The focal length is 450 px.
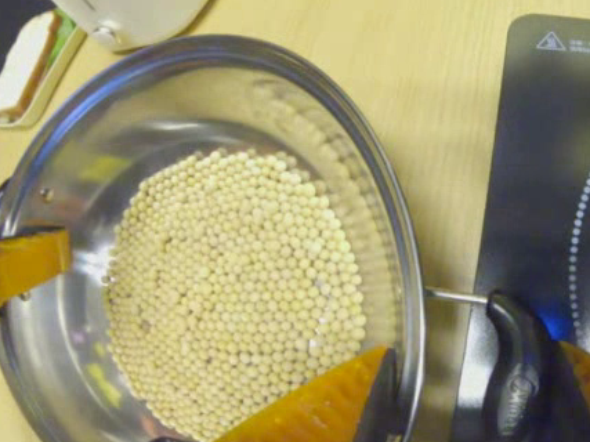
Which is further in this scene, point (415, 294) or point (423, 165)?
point (423, 165)

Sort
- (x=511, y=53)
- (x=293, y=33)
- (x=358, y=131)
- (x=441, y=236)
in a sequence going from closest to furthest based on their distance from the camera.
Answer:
(x=358, y=131) → (x=511, y=53) → (x=441, y=236) → (x=293, y=33)

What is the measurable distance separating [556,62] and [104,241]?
11.12 inches

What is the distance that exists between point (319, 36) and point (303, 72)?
0.515ft

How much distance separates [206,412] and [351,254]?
0.418 feet

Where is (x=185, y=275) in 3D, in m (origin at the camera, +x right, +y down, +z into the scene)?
(-0.064, 0.035, 0.248)

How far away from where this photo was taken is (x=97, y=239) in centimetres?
27.1

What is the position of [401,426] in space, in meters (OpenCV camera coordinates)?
(0.027, 0.073, 0.124)

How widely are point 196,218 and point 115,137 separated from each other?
7.2 centimetres

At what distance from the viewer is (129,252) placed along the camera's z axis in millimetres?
267

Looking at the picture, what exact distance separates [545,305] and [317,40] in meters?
0.248

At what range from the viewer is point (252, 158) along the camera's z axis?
23.7 centimetres

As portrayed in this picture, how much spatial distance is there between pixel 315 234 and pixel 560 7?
0.230 meters

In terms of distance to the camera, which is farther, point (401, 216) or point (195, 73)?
point (195, 73)

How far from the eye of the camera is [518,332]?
5.18 inches

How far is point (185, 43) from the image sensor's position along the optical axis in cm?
19.6

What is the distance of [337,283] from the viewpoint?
0.206 m

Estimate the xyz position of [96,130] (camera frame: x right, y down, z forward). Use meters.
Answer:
(-0.120, -0.052, 0.234)

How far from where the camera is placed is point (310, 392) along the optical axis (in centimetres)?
12.5

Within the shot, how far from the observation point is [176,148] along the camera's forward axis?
0.252 meters

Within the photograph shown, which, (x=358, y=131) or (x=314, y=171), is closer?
(x=358, y=131)

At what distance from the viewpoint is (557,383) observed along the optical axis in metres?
0.111

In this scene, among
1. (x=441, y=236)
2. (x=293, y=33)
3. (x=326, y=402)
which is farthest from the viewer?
(x=293, y=33)
